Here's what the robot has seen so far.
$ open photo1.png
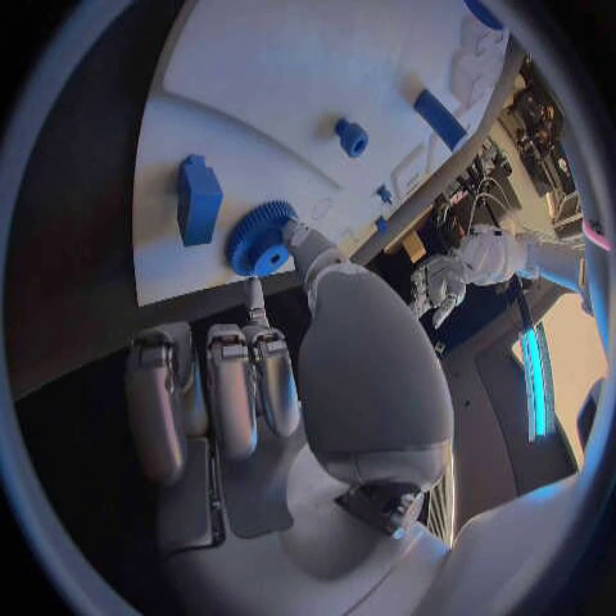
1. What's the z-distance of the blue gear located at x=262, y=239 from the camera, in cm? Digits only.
11.1
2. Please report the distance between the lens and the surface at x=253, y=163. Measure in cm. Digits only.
7.5
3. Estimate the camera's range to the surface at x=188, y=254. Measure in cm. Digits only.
9.5
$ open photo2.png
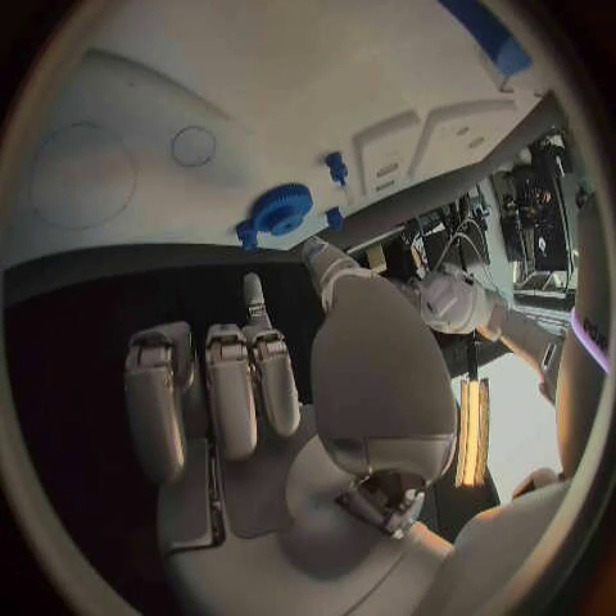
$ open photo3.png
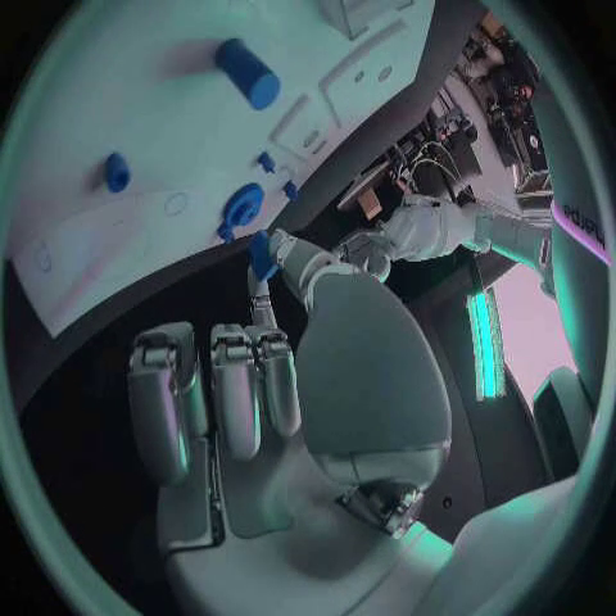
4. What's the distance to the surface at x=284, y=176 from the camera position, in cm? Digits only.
23.3
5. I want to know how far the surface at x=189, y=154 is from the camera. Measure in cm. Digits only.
9.1
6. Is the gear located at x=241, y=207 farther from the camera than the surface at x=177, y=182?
Yes.
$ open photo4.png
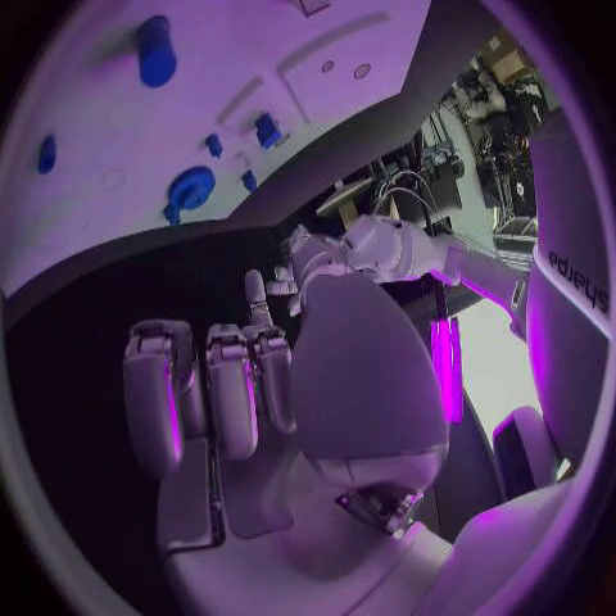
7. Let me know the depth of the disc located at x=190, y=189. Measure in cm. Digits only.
15.8
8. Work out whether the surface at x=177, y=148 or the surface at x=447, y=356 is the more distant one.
surface at x=447, y=356
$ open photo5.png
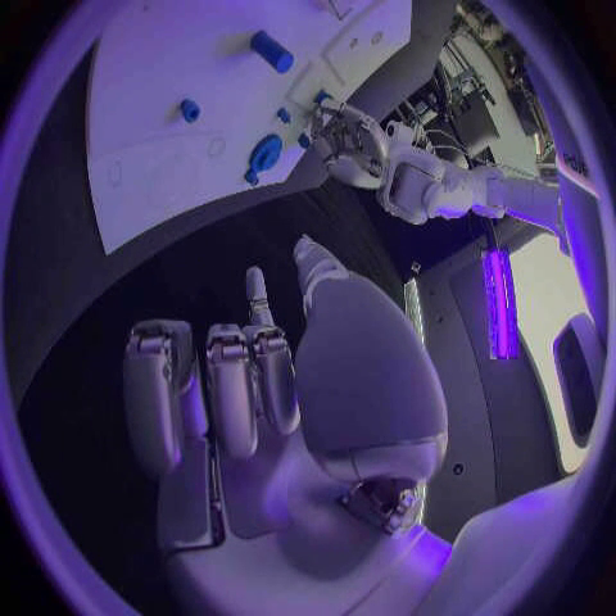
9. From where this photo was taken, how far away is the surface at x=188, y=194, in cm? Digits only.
17.8
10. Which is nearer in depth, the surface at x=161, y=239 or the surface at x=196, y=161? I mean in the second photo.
surface at x=196, y=161
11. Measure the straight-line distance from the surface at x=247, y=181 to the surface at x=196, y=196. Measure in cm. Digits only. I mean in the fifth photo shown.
9.4
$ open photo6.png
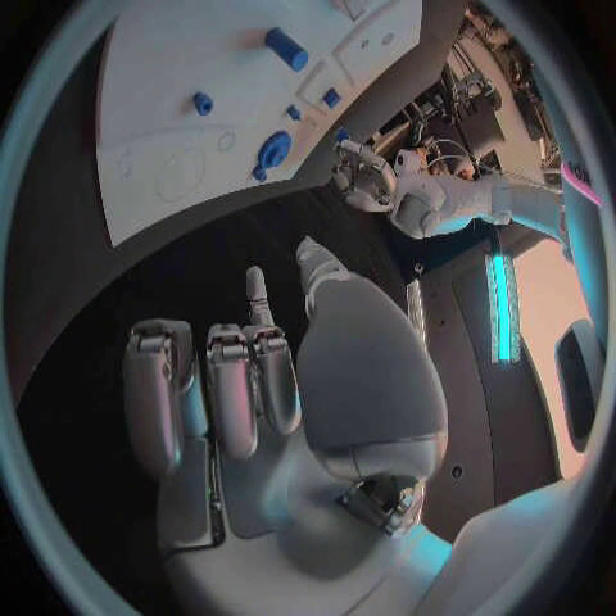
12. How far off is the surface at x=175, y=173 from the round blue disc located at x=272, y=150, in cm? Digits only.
14.9
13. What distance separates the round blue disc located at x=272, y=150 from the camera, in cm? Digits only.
22.3
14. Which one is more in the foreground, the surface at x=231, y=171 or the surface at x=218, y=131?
surface at x=218, y=131
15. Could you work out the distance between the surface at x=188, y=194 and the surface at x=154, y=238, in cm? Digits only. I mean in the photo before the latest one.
7.5
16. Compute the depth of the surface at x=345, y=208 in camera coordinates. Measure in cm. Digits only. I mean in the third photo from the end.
188.6
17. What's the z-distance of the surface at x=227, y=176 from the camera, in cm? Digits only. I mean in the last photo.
21.4
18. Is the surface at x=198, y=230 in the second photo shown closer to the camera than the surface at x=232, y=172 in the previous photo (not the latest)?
Yes.
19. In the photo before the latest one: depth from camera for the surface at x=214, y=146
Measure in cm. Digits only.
15.4
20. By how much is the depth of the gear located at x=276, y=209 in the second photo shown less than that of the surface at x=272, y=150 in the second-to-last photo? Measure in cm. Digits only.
8.1
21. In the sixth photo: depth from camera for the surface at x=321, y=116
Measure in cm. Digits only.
23.4
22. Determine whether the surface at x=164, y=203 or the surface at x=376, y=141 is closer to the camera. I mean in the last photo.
surface at x=164, y=203
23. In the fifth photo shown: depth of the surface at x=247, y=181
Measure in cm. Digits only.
25.8
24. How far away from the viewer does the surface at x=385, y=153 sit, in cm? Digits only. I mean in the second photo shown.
11.4
